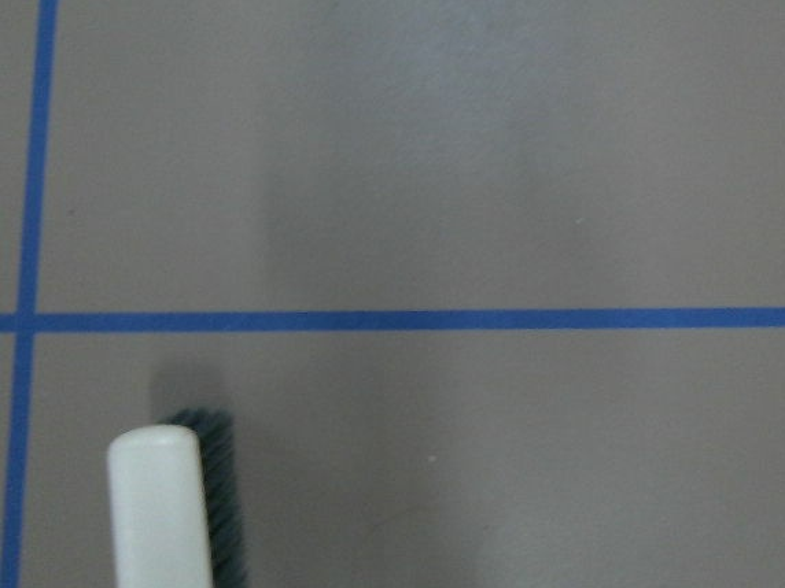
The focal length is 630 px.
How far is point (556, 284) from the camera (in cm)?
32.0
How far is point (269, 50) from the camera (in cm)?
32.8
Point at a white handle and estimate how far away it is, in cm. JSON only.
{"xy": [154, 462], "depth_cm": 27.6}
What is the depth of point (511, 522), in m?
0.315
